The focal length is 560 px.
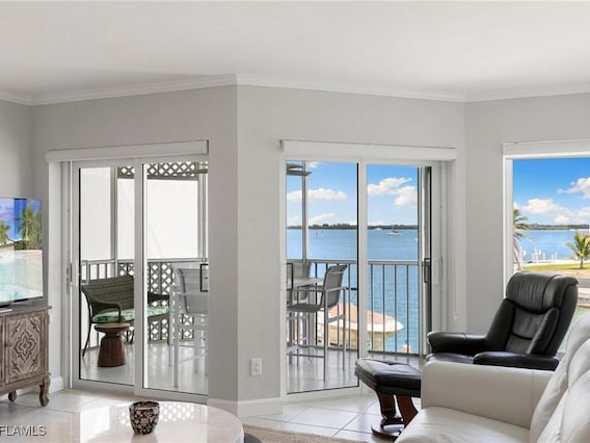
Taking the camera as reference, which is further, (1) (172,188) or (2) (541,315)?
(1) (172,188)

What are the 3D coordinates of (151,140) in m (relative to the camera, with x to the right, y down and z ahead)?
(-1.18, -0.66, 4.63)

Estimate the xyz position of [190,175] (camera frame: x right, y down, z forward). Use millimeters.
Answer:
(-854, -378, 4628)

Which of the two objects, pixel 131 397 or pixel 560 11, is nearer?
pixel 560 11

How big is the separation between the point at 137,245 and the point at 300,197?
4.73 feet

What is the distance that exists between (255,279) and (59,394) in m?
2.05

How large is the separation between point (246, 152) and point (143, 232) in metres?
1.17

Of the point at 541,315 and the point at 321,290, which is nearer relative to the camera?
the point at 541,315

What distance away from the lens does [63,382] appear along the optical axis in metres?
5.03

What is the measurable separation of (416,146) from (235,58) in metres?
1.72

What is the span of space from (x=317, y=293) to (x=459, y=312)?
1.24 m

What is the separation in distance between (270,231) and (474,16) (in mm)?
2140

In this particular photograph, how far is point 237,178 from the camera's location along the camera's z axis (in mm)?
4330

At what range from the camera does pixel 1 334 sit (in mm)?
4257

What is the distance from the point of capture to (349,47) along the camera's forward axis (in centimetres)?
366

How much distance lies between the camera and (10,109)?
4906 millimetres

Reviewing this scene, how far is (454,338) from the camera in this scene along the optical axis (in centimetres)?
414

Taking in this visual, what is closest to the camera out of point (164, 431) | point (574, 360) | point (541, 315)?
point (574, 360)

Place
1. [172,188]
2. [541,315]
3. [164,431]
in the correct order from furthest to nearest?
1. [172,188]
2. [541,315]
3. [164,431]

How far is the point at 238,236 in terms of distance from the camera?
4.32 m

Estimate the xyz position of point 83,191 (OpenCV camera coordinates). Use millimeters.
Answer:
(-1900, -266, 5106)

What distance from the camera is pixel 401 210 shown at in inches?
192

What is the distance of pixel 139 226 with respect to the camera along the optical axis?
477 cm
